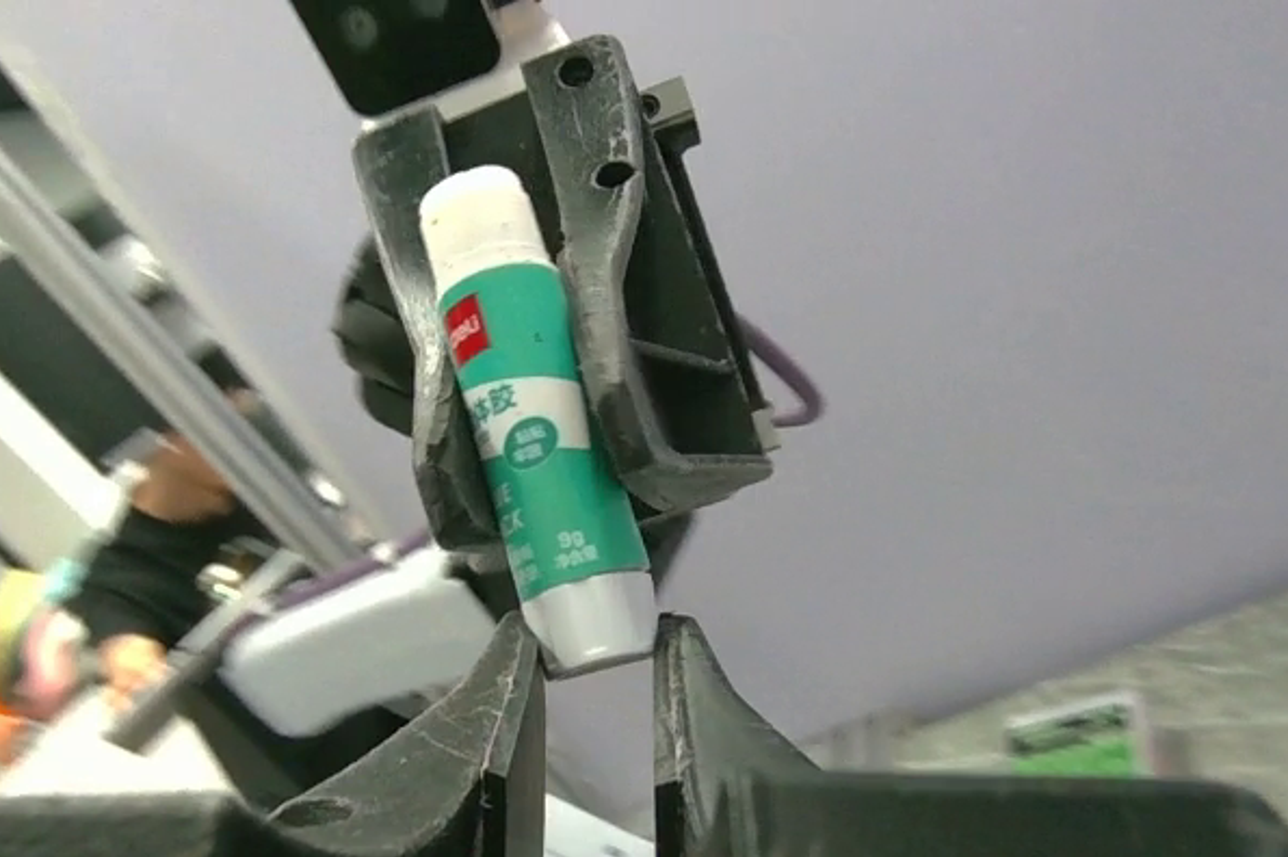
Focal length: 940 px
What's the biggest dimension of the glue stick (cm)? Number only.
7.7
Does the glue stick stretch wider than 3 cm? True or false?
False
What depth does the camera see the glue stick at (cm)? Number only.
12.9
